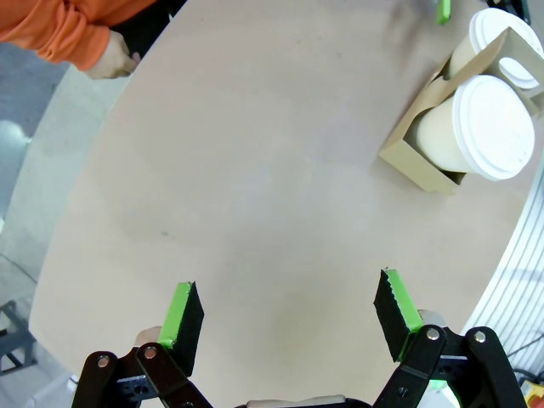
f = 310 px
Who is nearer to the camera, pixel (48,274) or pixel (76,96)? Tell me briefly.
Pixel (48,274).
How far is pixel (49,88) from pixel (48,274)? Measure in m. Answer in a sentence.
That's roughly 1.535 m.
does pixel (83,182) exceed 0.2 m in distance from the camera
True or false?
True
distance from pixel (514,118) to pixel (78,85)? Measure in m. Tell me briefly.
Roughly 1.791 m in a straight line.
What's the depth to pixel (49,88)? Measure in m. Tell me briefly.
1.354 m.
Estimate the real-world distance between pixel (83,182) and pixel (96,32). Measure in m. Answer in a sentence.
I get 0.248 m.
